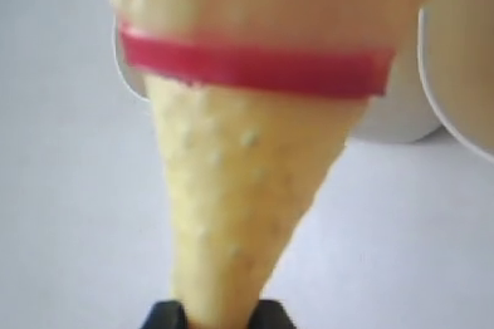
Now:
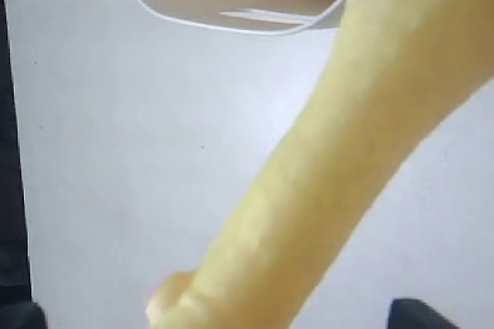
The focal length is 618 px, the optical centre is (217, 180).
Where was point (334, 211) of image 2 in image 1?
moved
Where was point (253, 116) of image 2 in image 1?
hidden
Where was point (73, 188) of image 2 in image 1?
out of view
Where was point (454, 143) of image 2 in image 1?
[367, 252]
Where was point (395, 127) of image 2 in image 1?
moved
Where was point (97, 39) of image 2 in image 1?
[56, 125]
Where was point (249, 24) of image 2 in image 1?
hidden
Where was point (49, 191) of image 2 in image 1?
out of view
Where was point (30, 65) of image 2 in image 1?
out of view
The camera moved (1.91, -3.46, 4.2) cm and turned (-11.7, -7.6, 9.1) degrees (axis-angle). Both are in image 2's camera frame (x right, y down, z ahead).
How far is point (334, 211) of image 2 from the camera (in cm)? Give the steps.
In image 1: it moved, so can't triangulate
Estimated depth ~ 15.0 cm
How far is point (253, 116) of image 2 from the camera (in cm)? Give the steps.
In image 1: hidden, so can't triangulate
Estimated depth ~ 48.3 cm
